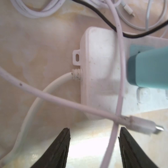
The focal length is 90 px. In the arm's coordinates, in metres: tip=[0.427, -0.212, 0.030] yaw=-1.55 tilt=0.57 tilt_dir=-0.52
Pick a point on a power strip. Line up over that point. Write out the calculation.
Power strip: at (100, 65)
Going straight down, the gripper lands at: (92, 134)
Gap right in the picture ≈ 0.003 m
Gap up in the picture ≈ 0.063 m
Picture right, in the arm's axes = (cos(yaw), sin(yaw)) = (cos(-1.55), sin(-1.55)) = (0.021, -1.000)
Picture up, in the arm's axes = (-sin(yaw), cos(yaw)) = (1.000, 0.021)
Move = gap right · picture right + gap up · picture up = 0.003 · (0.021, -1.000) + 0.063 · (1.000, 0.021) = (0.063, -0.002) m
New position = tip + move = (0.427, -0.212) + (0.063, -0.002) = (0.490, -0.214) m
Length of the move = √(0.063² + (-0.002)²) = 0.063 m
Lined up before moving (within 0.02 m)? 0.063 ≥ 0.02, so no
